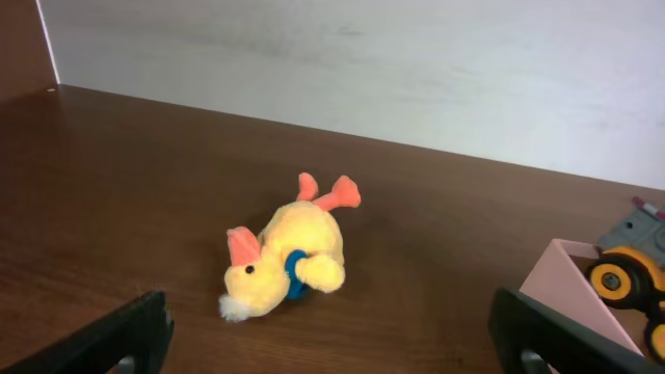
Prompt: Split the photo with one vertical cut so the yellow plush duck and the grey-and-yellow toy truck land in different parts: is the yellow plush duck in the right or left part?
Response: left

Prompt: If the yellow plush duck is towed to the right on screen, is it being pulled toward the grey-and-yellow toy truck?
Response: yes

